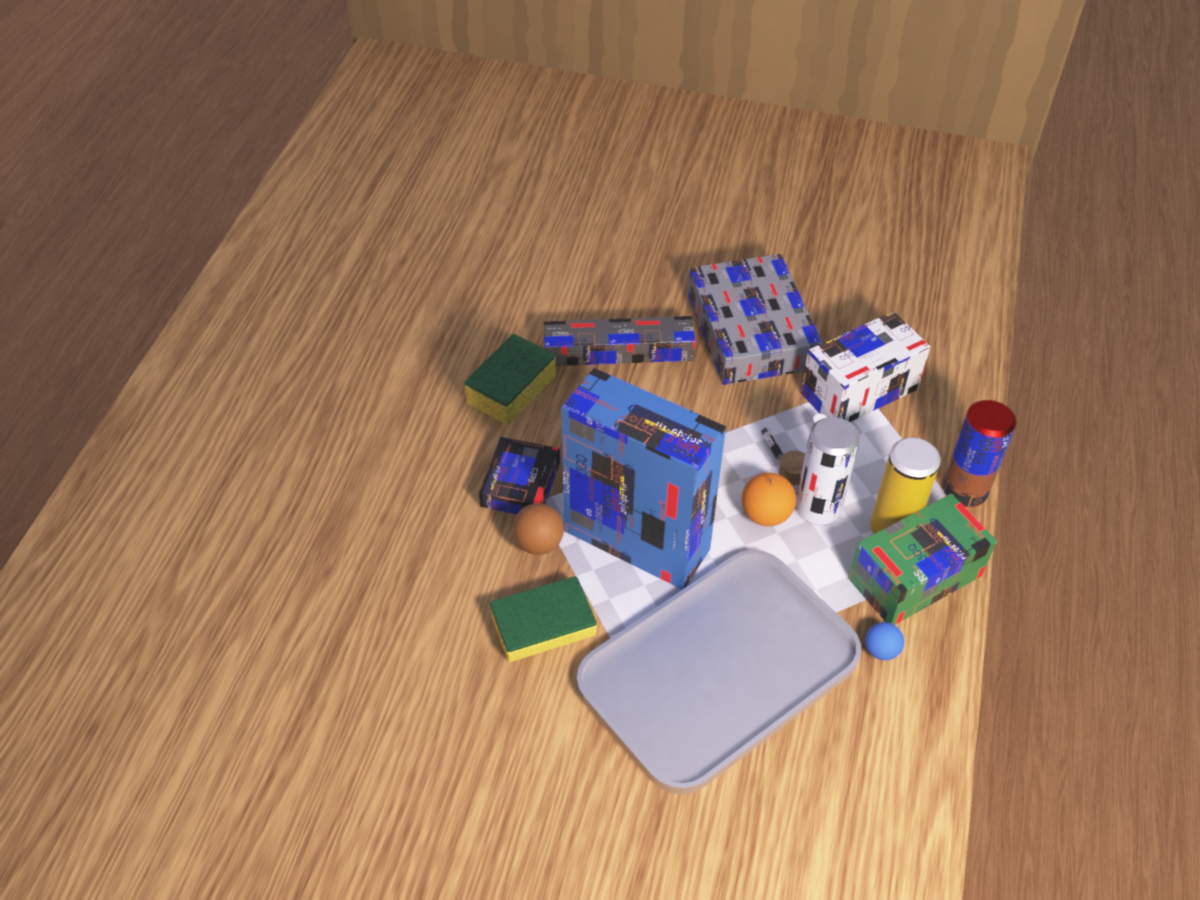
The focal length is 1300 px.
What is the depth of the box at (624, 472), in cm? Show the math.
Physical span ≈ 17.5 cm
Endpoints: (562, 445), (714, 512)
Apparent span = √((714 − 562)² + (512 − 445)²) = 166 px
Distance = focal length × physical span ÷ apparent span = 1300 × 17.5 ÷ 166 = 137.0 cm
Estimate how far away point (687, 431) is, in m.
1.290
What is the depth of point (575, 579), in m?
1.406
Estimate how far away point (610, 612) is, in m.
1.409
